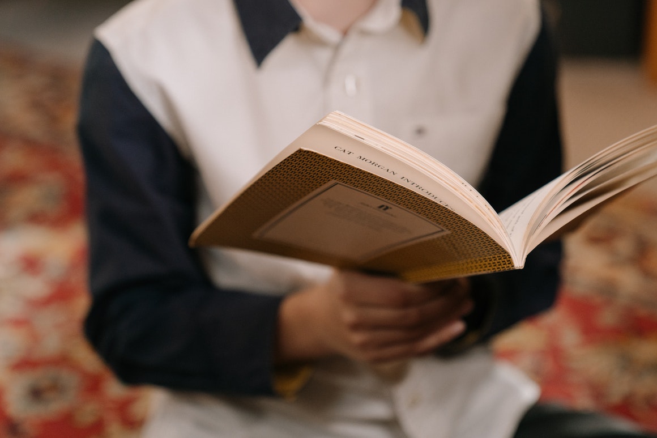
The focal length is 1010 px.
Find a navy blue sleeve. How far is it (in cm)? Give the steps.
Location: (157, 256)
Endpoints: (90, 52), (209, 389)
Size in the image = √((209 - 90)² + (389 - 52)²) = 357 px
Physical size ≈ 19.9 cm
Distance = focal length · physical size / size in the image = 1010 · 19.9 / 357 = 56.3 cm
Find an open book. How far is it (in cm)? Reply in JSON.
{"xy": [414, 203], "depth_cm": 41.2}
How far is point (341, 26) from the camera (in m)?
0.574
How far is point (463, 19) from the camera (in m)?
0.593
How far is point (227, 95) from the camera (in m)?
0.557
